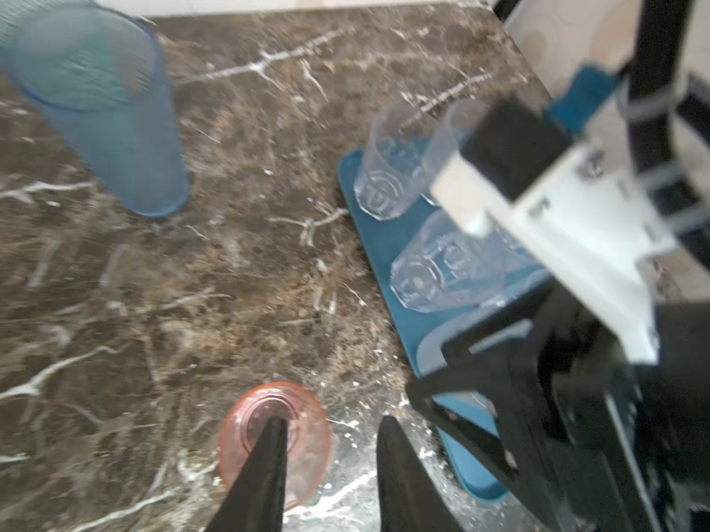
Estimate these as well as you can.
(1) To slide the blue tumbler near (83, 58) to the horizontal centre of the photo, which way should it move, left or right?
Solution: right
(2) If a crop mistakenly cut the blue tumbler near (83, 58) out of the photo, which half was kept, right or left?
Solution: right
